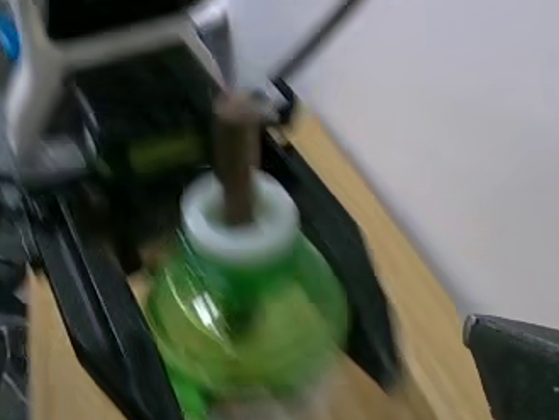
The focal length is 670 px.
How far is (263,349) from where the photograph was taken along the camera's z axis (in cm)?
14.0

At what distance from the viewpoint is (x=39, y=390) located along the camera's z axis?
39.5 centimetres

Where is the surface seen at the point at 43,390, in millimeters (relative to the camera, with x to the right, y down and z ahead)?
(-149, 113, 395)

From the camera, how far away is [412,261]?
0.49m

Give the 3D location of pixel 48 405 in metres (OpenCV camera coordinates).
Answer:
(-0.142, 0.120, 0.384)

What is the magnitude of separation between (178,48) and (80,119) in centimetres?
3.3

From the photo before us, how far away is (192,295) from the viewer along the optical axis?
0.465 ft

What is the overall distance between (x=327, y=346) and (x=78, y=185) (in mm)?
81

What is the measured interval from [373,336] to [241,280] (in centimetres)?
4.2

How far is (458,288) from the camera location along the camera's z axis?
1.574ft

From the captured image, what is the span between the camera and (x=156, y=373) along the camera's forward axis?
0.14m

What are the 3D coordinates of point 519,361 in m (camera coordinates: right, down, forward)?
(0.032, 0.021, 0.093)

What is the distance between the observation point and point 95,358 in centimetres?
14.0

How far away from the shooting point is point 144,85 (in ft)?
0.59

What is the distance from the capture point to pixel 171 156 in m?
0.18
